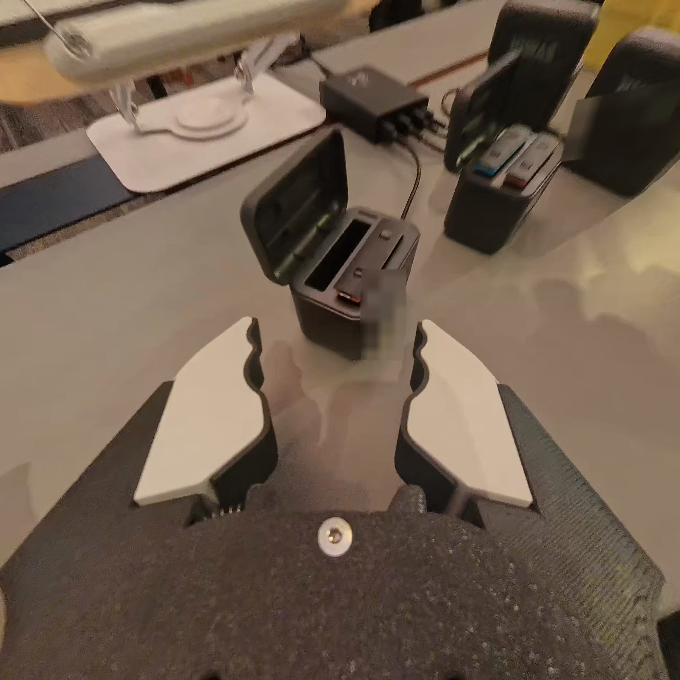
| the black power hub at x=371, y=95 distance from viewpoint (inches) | 11.4 |
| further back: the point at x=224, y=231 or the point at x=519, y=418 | point at x=224, y=231 |
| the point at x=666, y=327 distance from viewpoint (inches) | 7.2 |
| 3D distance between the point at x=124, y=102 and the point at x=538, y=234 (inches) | 14.9 |
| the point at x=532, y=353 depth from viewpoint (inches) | 6.9 |
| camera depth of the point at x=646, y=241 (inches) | 8.6 |
